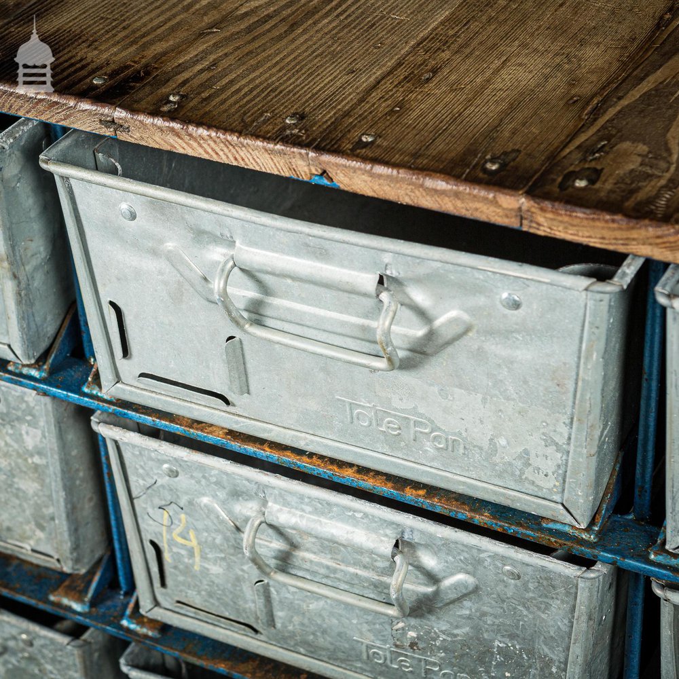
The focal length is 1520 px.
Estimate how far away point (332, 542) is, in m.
0.931
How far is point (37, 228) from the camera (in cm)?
94.6
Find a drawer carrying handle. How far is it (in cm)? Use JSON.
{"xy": [307, 341], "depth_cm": 83.4}
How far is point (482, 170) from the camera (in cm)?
76.7
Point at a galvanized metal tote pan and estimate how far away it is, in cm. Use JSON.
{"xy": [350, 323], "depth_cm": 83.1}
